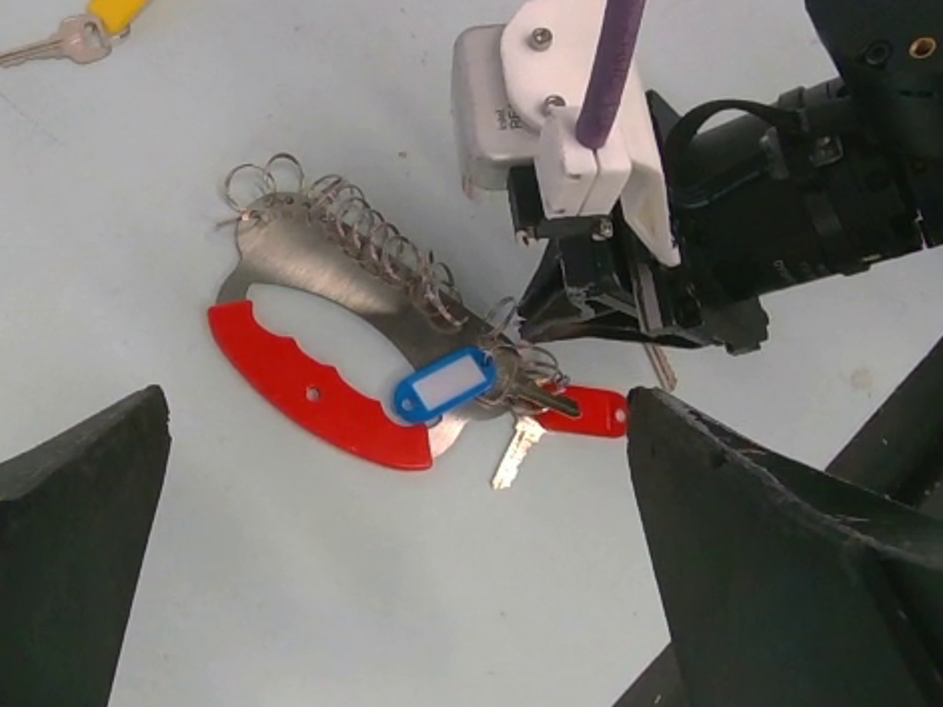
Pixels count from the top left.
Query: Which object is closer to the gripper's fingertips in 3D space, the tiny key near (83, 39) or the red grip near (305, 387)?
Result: red grip
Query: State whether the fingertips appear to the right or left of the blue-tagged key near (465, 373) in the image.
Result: left
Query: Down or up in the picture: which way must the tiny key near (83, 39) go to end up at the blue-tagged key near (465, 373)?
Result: down
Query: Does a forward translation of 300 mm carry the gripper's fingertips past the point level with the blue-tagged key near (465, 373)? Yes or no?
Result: yes
